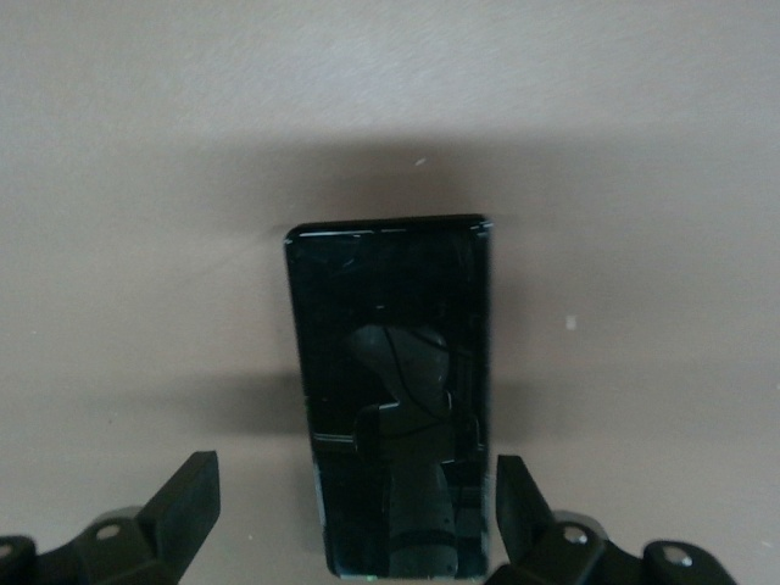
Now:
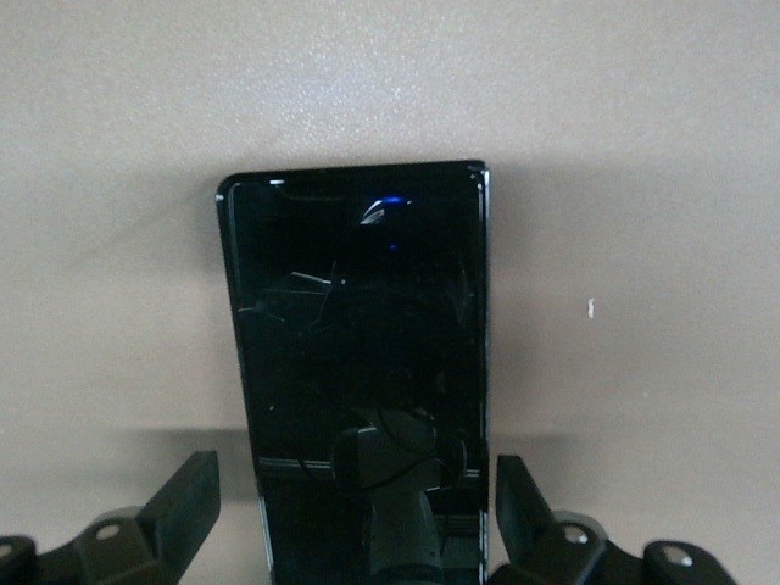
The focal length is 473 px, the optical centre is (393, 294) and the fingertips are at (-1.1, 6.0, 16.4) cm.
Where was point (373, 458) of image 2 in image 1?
[393, 433]
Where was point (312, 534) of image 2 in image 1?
[355, 495]
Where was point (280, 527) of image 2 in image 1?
[330, 490]
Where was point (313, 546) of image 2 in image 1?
[356, 504]
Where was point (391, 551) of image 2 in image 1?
[409, 517]
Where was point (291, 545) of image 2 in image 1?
[339, 505]
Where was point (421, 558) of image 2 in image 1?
[436, 525]
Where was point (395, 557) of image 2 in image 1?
[412, 523]
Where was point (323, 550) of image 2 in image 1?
[364, 507]
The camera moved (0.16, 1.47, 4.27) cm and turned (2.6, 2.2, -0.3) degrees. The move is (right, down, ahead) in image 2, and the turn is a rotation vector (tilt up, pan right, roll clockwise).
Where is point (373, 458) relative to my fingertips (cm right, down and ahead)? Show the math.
Match in image 1: (393, 433)
Lens distortion: small
Corrected for the turn = (393, 433) rotated by (-2.6, -2.2, 0.3) degrees = (374, 457)
Parallax in x = 374 - 373 = 1 px, too small to triangulate
Estimated depth ≈ 13.6 cm
Right of the camera = (x - centre x) × depth / focal length = (373 - 393) × 13.6 / 473 = -0.6 cm
Down from the camera = (y - centre y) × depth / focal length = (458 - 294) × 13.6 / 473 = 4.7 cm
From the fingertips = (right, down, depth) - fingertips = (-0.6, 4.7, 13.6) - (-1.1, 6.0, 16.4) = (0.5, -1.3, -2.8) cm
Is that point where the fingertips would close? maybe
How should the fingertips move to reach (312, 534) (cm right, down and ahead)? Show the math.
Match in image 1: (355, 495)
Lens distortion: small
Corrected for the turn = (355, 495) rotated by (-2.6, -2.2, 0.3) degrees = (335, 521)
Parallax in x = 335 - 312 = 23 px
Pixels from centre = 335 - 393 = -58 px
Depth = (focal length × move right - pixels from centre × move ahead) / parallax = (473 × 0.16 - (-58) × 4.27) / 23 = (75.68 - (-247.66)) / 23 = 323.34 / 23 = 14.1 cm
Right of the camera = (x - centre x) × depth / focal length = (312 - 393) × 14.1 / 473 = -2.4 cm
Down from the camera = (y - centre y) × depth / focal length = (534 - 294) × 14.1 / 473 = 7.2 cm
From the fingertips = (right, down, depth) - fingertips = (-2.4, 7.2, 14.1) - (-1.1, 6.0, 16.4) = (-1.3, 1.2, -2.3) cm
Is that point where the fingertips would close? yes
